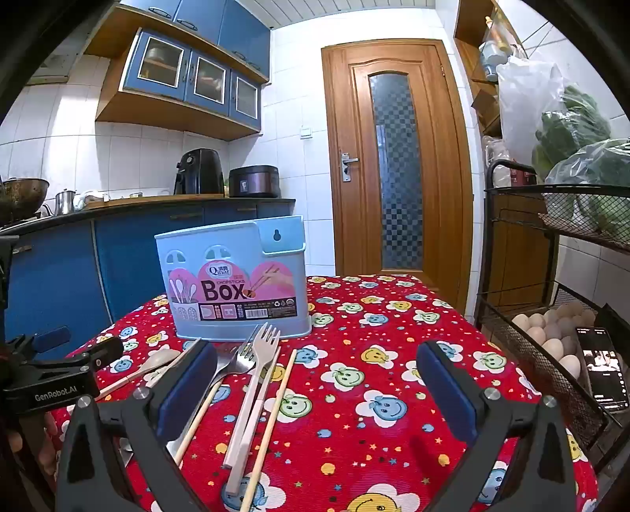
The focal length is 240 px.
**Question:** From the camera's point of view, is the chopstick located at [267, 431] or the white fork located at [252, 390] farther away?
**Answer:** the white fork

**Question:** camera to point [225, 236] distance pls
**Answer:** approximately 25.3 cm

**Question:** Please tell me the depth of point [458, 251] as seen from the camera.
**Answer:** approximately 127.3 cm

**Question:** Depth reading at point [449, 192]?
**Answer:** approximately 121.2 cm

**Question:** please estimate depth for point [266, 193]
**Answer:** approximately 134.7 cm

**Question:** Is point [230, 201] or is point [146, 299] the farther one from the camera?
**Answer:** point [230, 201]

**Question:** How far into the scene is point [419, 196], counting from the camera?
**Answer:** approximately 128.8 cm

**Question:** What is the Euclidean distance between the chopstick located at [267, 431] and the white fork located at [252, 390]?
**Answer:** approximately 4.1 cm

